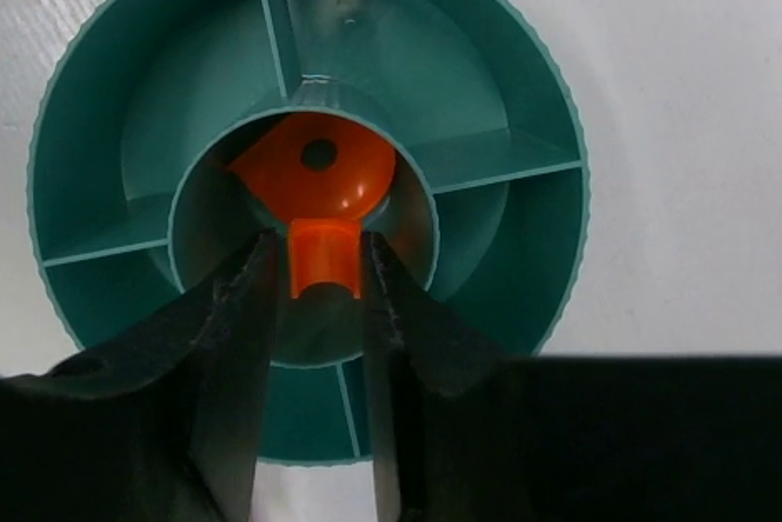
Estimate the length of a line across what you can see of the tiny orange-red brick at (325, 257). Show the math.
Actual span ≈ 1.4 cm
Endpoints: (325, 220), (325, 284)
Apparent span = 284 - 220 = 64 px
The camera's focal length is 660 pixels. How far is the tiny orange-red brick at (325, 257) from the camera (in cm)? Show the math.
Distance from the camera = focal length * actual span / apparent span = 660 * 1.4 / 64 = 14.4 cm
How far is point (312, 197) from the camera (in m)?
0.219
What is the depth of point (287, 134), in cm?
21.3
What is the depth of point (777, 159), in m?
0.267
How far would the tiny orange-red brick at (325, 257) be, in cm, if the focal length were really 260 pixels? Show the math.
Distance from the camera = focal length * actual span / apparent span = 260 * 1.4 / 64 = 5.7 cm
